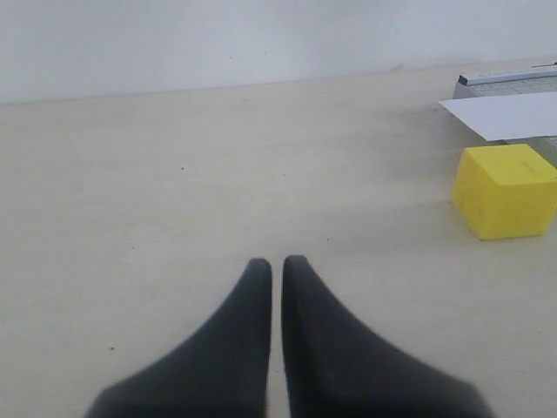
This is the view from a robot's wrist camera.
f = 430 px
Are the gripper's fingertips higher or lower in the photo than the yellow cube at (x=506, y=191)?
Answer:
Lower
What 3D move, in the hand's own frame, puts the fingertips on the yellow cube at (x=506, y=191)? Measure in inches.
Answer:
Right 7.2 inches / down 2.0 inches / forward 8.7 inches
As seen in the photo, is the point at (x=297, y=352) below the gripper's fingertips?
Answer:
Yes
